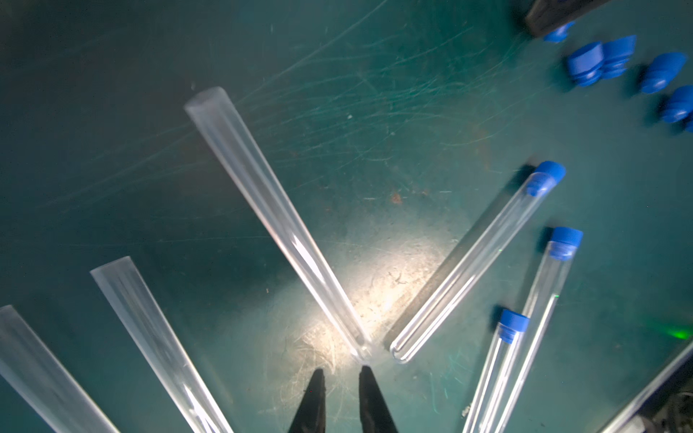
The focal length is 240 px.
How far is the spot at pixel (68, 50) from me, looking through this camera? 106 mm
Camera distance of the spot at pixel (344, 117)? 135 mm
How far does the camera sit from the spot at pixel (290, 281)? 142 mm
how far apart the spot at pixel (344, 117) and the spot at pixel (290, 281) 93 mm
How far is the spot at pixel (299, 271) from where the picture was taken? 142 mm
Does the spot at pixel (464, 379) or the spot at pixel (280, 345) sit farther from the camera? the spot at pixel (464, 379)
